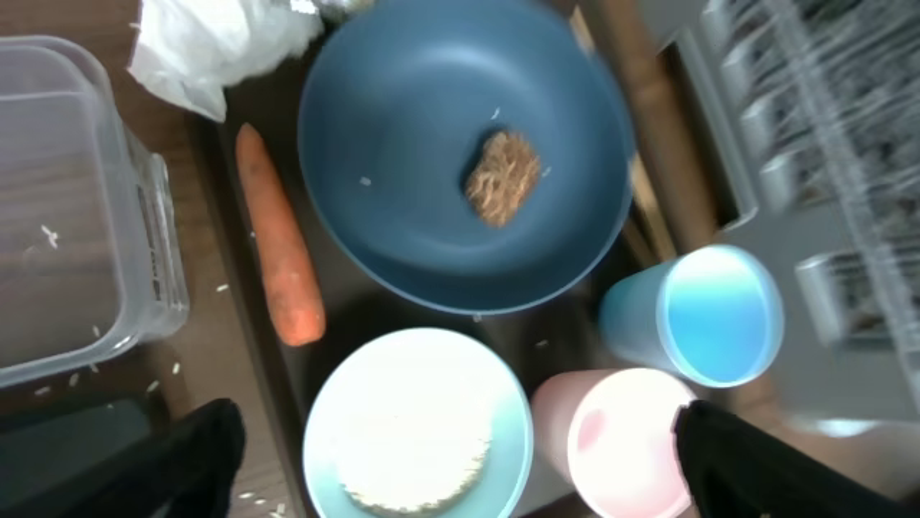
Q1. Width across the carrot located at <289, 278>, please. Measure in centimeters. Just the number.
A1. 2

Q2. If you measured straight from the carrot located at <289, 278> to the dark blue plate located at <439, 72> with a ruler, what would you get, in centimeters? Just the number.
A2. 17

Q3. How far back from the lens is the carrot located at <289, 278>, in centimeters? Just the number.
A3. 26

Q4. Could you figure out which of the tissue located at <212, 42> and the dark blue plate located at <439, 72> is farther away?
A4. dark blue plate

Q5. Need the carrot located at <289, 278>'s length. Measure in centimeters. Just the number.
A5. 13

